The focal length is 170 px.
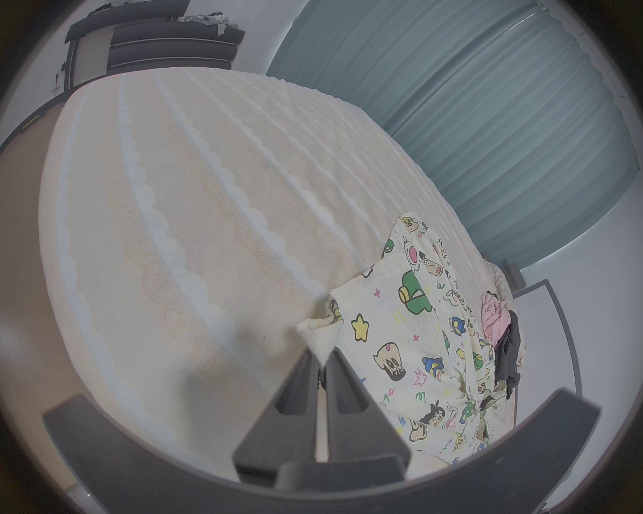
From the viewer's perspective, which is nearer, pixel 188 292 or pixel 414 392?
pixel 188 292

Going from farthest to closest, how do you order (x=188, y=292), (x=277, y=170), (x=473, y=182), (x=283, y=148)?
(x=473, y=182), (x=283, y=148), (x=277, y=170), (x=188, y=292)

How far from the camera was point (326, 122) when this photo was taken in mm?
401

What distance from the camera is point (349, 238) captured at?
212mm

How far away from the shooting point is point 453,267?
1.396 feet

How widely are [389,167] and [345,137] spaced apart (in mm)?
181

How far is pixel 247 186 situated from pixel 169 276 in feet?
0.37

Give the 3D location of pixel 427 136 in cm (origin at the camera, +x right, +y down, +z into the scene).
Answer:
(82.9, -93.5, 104.5)

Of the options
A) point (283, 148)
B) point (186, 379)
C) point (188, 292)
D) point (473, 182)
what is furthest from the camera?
point (473, 182)

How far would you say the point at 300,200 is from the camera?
198mm

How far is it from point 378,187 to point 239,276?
0.34 m

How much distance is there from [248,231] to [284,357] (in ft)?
0.35

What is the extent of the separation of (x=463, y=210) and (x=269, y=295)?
168.1 centimetres

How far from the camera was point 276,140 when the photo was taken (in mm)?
232

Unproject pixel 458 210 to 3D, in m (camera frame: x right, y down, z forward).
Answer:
(1.166, -0.390, 1.208)

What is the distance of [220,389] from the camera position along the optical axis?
8.0cm

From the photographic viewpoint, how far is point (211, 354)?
0.09 m

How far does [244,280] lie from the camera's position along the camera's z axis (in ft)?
0.40

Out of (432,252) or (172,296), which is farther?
(432,252)

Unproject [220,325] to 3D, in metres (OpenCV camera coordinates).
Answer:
(-0.065, 0.044, 0.099)

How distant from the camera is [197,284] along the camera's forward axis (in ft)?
0.33

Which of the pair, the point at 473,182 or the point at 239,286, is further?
the point at 473,182

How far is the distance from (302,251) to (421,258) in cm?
26.0
